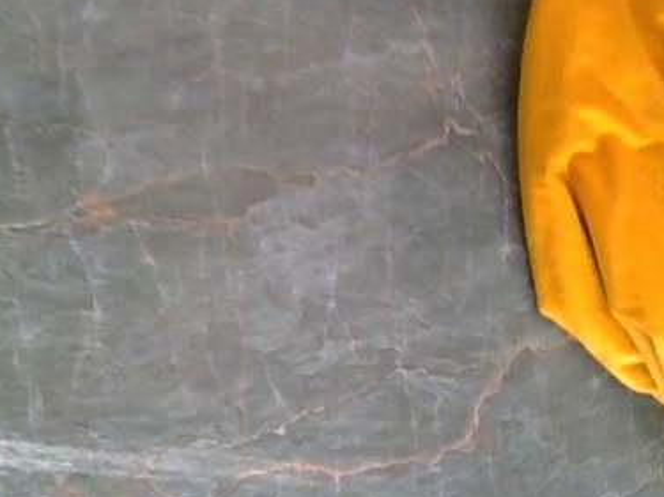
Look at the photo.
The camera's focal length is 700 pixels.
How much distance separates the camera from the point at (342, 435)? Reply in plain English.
From the viewpoint of this photo, the point at (342, 435) is 25.1 cm away.
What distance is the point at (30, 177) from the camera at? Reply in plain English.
Seen from the camera, the point at (30, 177) lies at a depth of 19.6 cm.
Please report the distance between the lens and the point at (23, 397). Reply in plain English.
The point at (23, 397) lies at roughly 20.5 cm from the camera.
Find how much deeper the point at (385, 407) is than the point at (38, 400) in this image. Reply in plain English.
From the camera, the point at (385, 407) is more distant than the point at (38, 400) by 5.0 cm.
